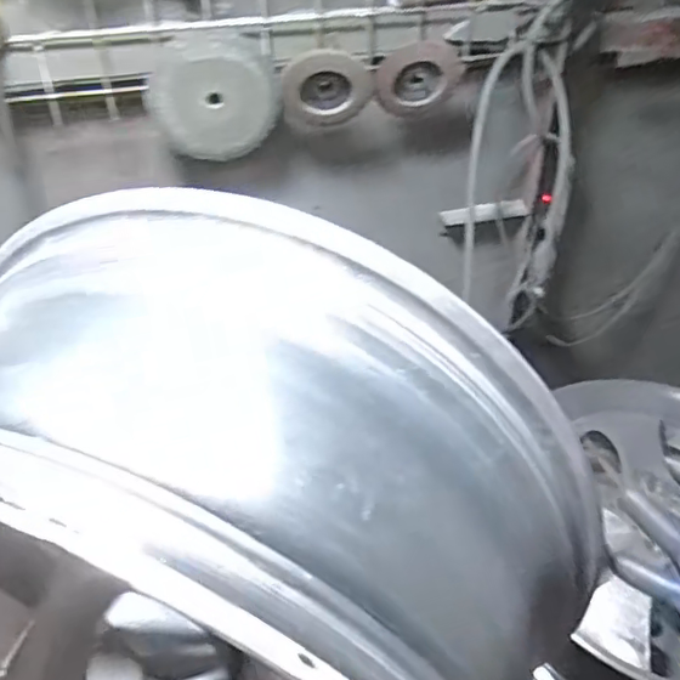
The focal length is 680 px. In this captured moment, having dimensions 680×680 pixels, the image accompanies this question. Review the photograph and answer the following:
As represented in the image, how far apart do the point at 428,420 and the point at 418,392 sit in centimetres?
1.6

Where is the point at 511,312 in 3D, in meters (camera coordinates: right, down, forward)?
(0.239, -0.038, 0.947)

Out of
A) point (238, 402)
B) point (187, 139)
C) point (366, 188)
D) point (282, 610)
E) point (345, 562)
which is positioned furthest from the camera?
point (366, 188)

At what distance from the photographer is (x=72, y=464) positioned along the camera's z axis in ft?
0.841

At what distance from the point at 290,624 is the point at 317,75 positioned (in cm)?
55.8

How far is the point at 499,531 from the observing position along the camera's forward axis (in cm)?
37.2

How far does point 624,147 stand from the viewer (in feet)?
3.140

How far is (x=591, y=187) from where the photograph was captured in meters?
1.002

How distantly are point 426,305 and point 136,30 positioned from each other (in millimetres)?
425

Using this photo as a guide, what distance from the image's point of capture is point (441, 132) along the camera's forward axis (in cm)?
80.7

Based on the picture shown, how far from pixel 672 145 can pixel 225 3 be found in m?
0.664

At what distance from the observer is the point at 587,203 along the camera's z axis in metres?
1.014

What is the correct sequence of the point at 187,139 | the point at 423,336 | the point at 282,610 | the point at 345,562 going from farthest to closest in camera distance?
the point at 187,139 → the point at 423,336 → the point at 345,562 → the point at 282,610

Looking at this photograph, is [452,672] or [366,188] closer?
[452,672]

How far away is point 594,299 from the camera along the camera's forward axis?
1091mm

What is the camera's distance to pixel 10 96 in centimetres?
62.8

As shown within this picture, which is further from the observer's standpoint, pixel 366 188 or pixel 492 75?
pixel 366 188

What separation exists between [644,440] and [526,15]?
0.600 metres

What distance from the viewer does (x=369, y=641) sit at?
249mm

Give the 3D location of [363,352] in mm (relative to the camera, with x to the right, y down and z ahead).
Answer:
(13, 7, 363)

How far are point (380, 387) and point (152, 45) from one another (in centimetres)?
44.7

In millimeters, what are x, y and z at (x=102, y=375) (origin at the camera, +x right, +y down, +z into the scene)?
(-115, 17, 330)

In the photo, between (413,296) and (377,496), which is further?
(413,296)
